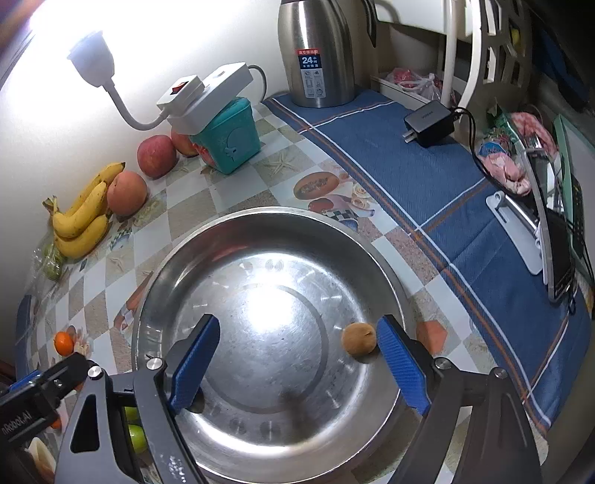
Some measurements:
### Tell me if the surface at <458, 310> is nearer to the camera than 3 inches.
No.

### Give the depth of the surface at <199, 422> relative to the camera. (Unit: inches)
About 5.7 inches.

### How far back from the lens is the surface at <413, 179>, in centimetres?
About 23.1 centimetres.

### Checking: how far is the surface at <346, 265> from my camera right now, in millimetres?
About 183 millimetres.

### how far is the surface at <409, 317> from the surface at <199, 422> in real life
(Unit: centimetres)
About 19.0 centimetres.

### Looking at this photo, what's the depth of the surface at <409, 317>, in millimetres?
About 136 millimetres.

